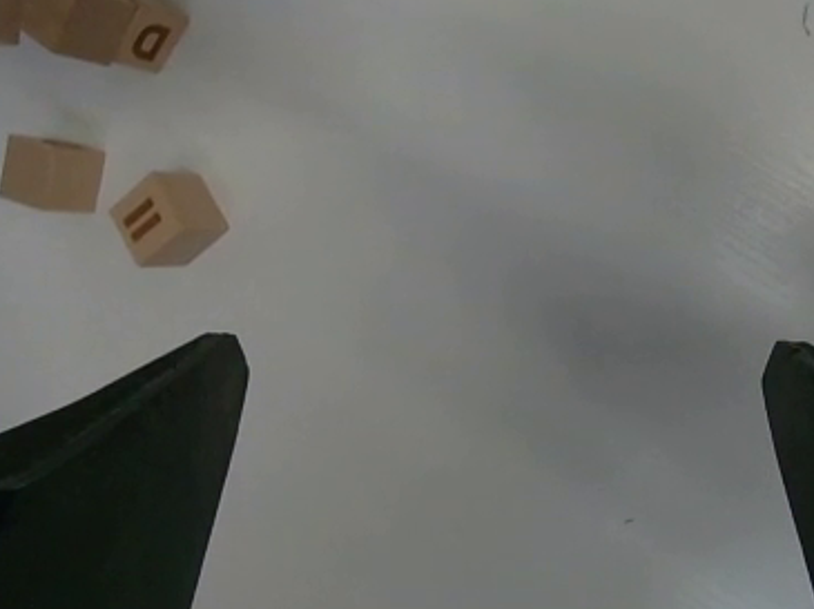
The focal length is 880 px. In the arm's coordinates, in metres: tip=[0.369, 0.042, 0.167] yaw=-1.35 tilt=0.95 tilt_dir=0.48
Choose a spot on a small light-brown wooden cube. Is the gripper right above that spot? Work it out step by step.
Small light-brown wooden cube: at (47, 175)
Spot straight below the gripper: (674, 323)
Gap right in the picture ≈ -0.272 m
Gap up in the picture ≈ 0.065 m
Picture right, in the arm's axes = (cos(yaw), sin(yaw)) = (cos(-1.35), sin(-1.35)) = (0.219, -0.976)
Picture up, in the arm's axes = (-sin(yaw), cos(yaw)) = (0.976, 0.219)
Move = gap right · picture right + gap up · picture up = -0.272 · (0.219, -0.976) + 0.065 · (0.976, 0.219) = (0.004, 0.280) m
New position = tip + move = (0.369, 0.042) + (0.004, 0.280) = (0.373, 0.322) m
Distance to move = √(0.004² + 0.280²) = 0.280 m
Lined up (within 0.02 m)? 0.280 ≥ 0.02, so no
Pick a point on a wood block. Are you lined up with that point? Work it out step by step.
Wood block: at (168, 219)
Spot straight below the gripper: (674, 323)
Gap right in the picture ≈ -0.205 m
Gap up in the picture ≈ 0.043 m
Picture right, in the arm's axes = (cos(yaw), sin(yaw)) = (cos(-1.35), sin(-1.35)) = (0.219, -0.976)
Picture up, in the arm's axes = (-sin(yaw), cos(yaw)) = (0.976, 0.219)
Move = gap right · picture right + gap up · picture up = -0.205 · (0.219, -0.976) + 0.043 · (0.976, 0.219) = (-0.003, 0.209) m
New position = tip + move = (0.369, 0.042) + (-0.003, 0.209) = (0.366, 0.251) m
Distance to move = √((-0.003)² + 0.209²) = 0.209 m
Lined up (within 0.02 m)? 0.209 ≥ 0.02, so no
